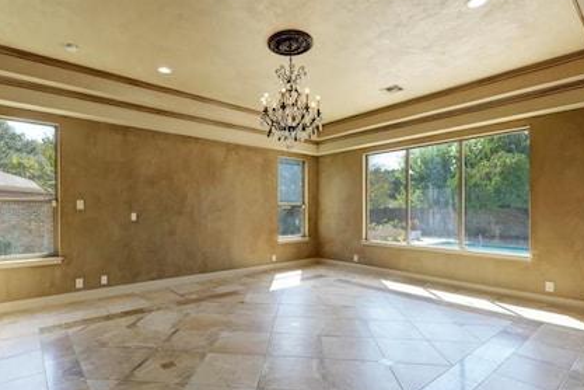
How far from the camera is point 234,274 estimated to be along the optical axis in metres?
6.33

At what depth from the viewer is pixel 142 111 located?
507 cm

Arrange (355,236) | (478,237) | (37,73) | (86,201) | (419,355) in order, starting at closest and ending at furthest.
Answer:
(419,355) < (37,73) < (86,201) < (478,237) < (355,236)

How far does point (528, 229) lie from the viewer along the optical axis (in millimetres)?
5063

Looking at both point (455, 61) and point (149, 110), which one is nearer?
point (455, 61)

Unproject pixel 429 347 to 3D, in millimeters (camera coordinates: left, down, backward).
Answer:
(-1273, 1447, -3272)

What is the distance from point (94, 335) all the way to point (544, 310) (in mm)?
5298

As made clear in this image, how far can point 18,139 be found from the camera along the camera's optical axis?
4165 millimetres

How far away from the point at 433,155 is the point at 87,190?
5618mm

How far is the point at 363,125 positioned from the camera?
642 centimetres

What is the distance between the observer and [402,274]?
21.2 ft

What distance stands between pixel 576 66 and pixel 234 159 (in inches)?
194

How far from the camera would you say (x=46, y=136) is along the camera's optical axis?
14.3 feet

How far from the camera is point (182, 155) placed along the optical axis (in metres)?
5.71

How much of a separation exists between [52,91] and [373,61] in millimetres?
4009

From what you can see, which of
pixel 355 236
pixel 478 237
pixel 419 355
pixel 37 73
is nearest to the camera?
pixel 419 355

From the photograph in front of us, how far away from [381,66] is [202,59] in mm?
2139

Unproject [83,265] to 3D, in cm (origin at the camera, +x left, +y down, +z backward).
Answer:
(297, 101, -455)

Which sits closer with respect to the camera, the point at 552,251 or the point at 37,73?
the point at 37,73

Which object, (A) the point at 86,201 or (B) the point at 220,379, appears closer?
(B) the point at 220,379

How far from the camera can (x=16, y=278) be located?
4046 millimetres

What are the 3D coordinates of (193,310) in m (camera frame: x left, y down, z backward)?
(1.27, 1.48, -4.18)

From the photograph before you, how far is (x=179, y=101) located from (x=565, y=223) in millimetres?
5557
